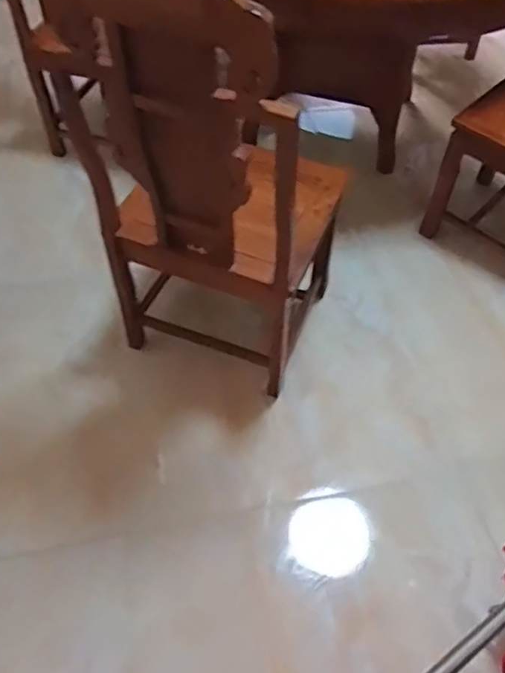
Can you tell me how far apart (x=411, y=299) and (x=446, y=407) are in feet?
1.341

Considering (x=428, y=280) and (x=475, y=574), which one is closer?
(x=475, y=574)

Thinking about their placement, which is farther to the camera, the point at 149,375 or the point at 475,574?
the point at 149,375

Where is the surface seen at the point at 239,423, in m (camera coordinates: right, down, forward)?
(-0.030, 0.218, 1.530)

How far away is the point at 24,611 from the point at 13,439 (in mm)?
399

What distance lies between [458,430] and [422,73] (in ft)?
6.060

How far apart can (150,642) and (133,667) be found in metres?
0.052

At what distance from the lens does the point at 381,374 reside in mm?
1638

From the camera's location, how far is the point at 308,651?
4.095 ft

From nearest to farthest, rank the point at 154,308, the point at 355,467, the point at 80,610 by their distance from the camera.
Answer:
the point at 80,610, the point at 355,467, the point at 154,308

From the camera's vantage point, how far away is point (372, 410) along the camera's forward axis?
5.131ft

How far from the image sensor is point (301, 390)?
1594 millimetres

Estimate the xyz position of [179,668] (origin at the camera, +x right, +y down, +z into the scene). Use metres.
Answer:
(-0.140, 0.646, 1.216)

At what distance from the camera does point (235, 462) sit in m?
1.468

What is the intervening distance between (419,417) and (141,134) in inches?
38.42

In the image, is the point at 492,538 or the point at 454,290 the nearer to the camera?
the point at 492,538

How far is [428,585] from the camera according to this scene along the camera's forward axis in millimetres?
1268

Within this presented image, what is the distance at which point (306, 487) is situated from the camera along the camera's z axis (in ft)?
4.709

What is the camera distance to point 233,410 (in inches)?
60.92

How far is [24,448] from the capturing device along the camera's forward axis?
4.986 ft

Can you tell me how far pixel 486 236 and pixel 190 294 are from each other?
1017 mm

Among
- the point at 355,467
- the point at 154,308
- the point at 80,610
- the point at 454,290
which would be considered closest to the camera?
the point at 80,610

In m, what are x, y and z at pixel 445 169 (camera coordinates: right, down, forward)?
(0.583, -0.503, 1.750)
